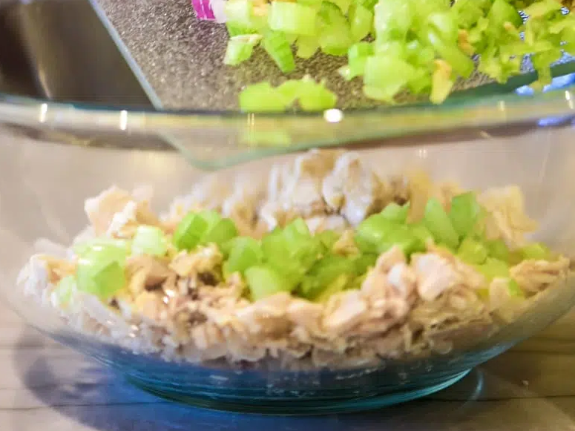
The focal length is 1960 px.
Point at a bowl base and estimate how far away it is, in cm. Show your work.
Location: (291, 401)
Edges: (123, 374), (462, 378)
Size in the image = √((462 − 123)² + (378 − 374)²) = 339 px
True size ≈ 10.0 cm
Depth = focal length × true size ÷ size in the image = 1960 × 10.0 ÷ 339 = 57.8 cm
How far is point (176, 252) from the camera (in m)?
0.567
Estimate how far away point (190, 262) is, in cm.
56.0
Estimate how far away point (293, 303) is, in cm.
54.1
